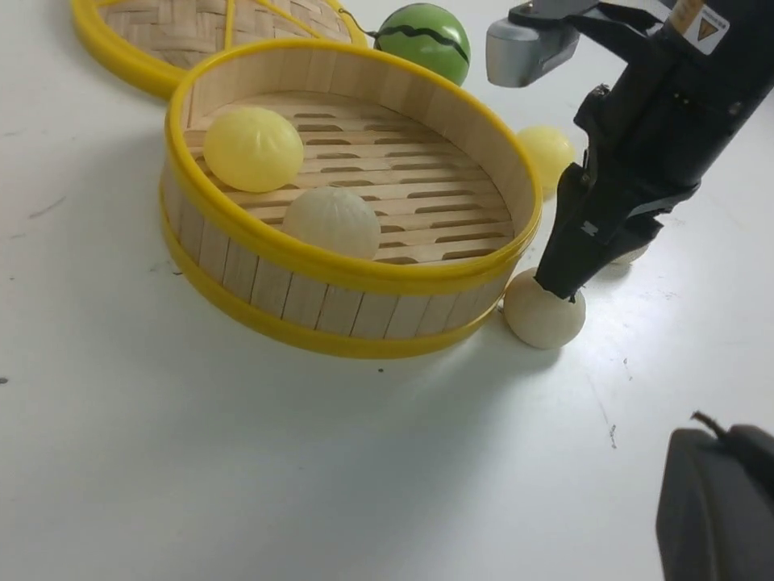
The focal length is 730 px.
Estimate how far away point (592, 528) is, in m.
0.368
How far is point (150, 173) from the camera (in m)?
0.446
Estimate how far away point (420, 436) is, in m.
0.374
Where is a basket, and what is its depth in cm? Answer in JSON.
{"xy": [408, 144], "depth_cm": 50.6}
